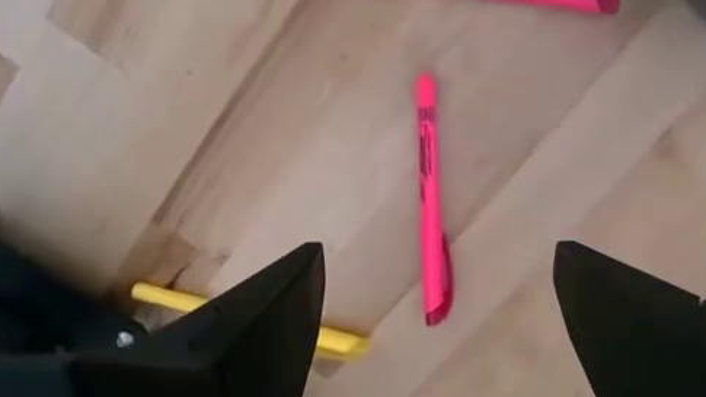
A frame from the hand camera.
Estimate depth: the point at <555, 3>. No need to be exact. approx. 0.20 meters
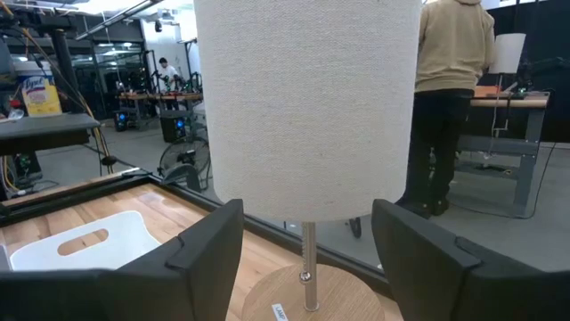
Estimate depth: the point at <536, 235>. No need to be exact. approx. 1.67 meters
